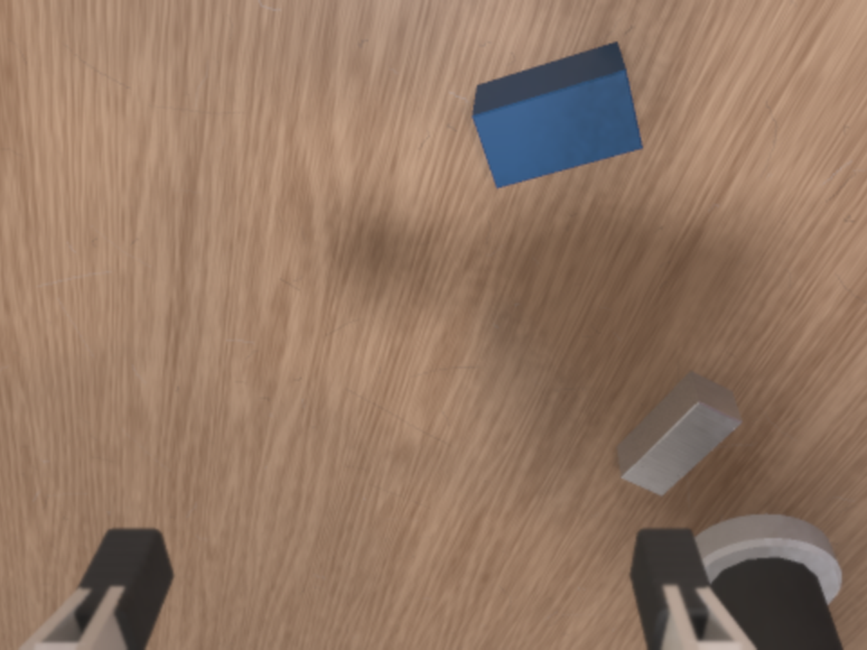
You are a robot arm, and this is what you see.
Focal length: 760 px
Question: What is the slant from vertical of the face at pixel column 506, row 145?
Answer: 90 degrees.

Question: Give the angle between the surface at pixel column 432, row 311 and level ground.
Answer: 0 degrees.

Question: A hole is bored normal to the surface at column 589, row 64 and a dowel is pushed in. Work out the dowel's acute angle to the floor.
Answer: 0 degrees.

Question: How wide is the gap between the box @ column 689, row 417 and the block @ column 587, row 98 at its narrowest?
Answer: 13.9 cm.

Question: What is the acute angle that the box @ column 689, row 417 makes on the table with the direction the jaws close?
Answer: 62 degrees.

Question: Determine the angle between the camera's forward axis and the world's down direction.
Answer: 37 degrees.

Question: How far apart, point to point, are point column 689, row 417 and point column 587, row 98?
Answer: 17.3 cm.

